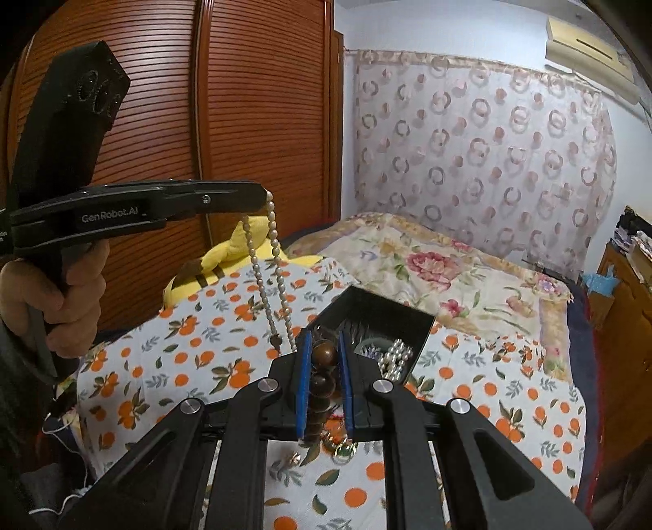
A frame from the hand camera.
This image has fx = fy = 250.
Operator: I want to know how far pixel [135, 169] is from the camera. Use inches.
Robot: 22.5 inches
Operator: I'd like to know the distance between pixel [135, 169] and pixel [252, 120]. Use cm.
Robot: 48.2 centimeters
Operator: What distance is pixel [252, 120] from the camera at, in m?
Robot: 0.817 meters
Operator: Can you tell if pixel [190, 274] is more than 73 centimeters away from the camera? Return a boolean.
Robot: false
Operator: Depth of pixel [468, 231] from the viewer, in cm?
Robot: 178.8 centimeters
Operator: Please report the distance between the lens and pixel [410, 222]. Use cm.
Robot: 139.2 centimeters
